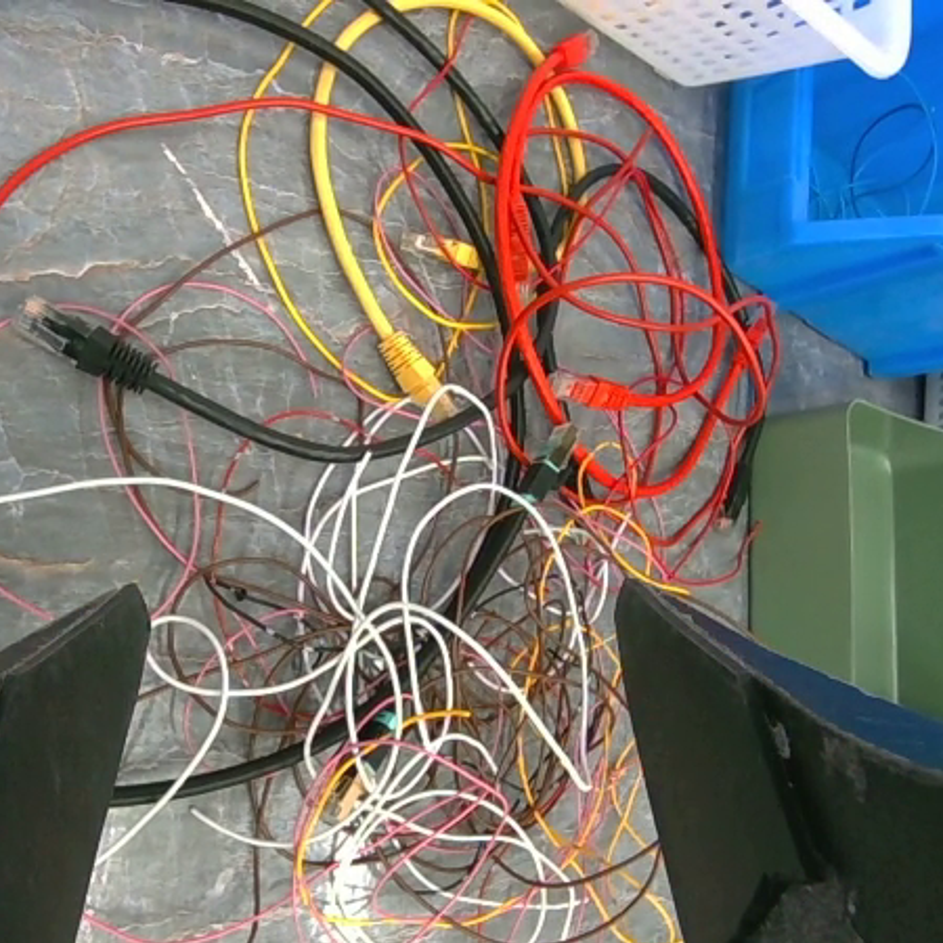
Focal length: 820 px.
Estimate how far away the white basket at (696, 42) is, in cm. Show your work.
Actual size ≈ 13.8 cm
Edges: (619, 42), (910, 42)
Size in the image = 910 - 619 = 291 px
Depth = focal length × actual size / size in the image = 820 × 13.8 / 291 = 38.9 cm
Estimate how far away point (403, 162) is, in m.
0.341
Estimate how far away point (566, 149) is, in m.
0.406
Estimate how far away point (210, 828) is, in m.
0.279
